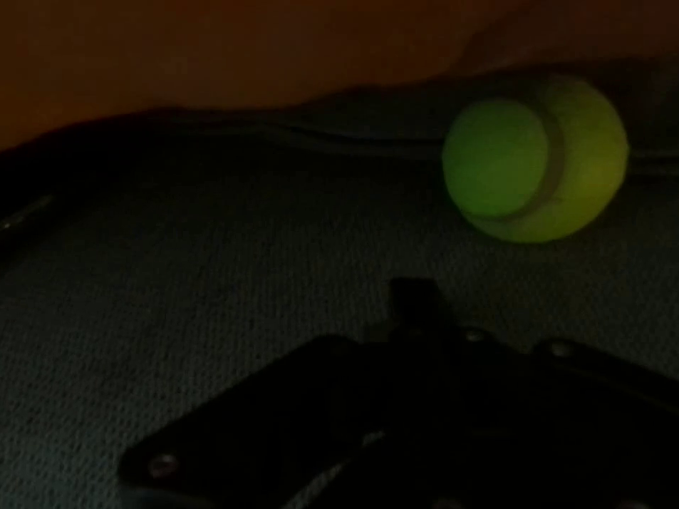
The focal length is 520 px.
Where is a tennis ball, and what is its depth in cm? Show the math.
Pixel: (535, 160)
Edge pixels: (513, 93), (562, 237)
Size in the image = √((562 - 513)² + (237 - 93)²) = 152 px
Physical size ≈ 5.4 cm
Distance = focal length · physical size / size in the image = 520 · 5.4 / 152 = 18.5 cm
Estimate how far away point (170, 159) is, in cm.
26.3
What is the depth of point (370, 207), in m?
0.222
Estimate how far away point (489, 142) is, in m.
0.181
